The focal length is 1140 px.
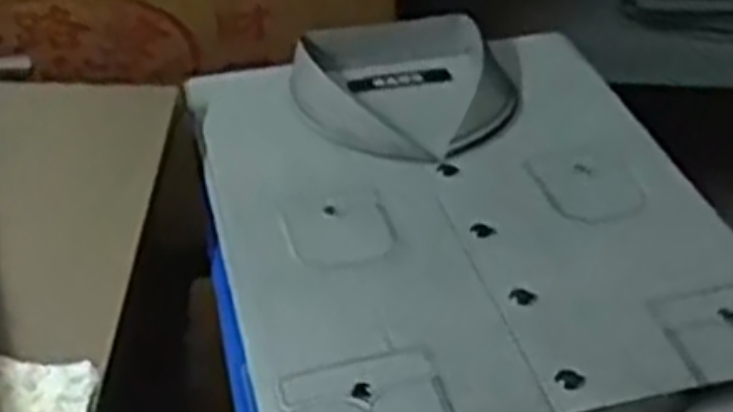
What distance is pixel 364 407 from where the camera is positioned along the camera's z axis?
22.01 inches

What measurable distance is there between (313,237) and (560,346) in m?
0.175

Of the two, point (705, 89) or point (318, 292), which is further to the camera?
point (705, 89)

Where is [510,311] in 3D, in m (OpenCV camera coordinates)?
(0.078, 0.057, 0.614)

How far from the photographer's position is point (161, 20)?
999mm

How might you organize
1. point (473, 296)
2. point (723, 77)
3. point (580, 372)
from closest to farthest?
1. point (580, 372)
2. point (473, 296)
3. point (723, 77)

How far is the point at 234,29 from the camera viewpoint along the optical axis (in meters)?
1.048

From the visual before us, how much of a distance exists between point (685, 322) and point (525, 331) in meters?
0.088

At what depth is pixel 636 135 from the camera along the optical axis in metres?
0.771

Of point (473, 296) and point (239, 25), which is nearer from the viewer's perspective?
point (473, 296)

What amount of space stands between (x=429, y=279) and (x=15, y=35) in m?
0.485

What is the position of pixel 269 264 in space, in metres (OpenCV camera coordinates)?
(-0.054, 0.033, 0.659)

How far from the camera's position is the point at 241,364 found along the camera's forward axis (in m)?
0.633

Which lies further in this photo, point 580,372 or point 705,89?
point 705,89

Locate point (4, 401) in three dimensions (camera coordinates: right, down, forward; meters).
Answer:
(-0.170, 0.093, 0.561)

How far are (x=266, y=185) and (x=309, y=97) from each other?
0.105m

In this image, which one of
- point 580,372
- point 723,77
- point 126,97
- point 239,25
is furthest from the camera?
point 723,77

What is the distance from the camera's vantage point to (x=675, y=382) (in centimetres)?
55.9

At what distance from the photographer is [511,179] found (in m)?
0.735

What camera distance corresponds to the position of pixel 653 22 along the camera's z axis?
1.529m

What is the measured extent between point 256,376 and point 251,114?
0.244 m

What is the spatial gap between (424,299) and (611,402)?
13.0 cm

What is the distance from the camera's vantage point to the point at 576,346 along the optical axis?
1.901 ft
